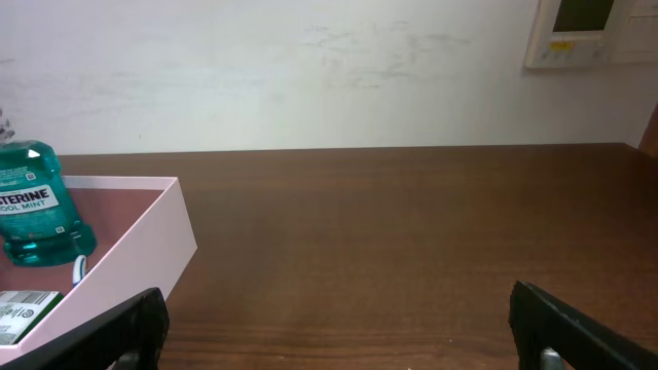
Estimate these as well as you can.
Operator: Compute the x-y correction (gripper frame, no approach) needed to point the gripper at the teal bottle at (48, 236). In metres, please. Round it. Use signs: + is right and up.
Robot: -0.29, -0.12
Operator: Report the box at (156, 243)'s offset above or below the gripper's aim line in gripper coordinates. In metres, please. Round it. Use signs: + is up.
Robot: -0.10
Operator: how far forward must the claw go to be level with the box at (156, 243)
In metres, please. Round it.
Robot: 0.18
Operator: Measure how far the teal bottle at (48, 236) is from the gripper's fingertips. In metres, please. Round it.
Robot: 0.38
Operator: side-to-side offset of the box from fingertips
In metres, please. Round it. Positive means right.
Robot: -0.15
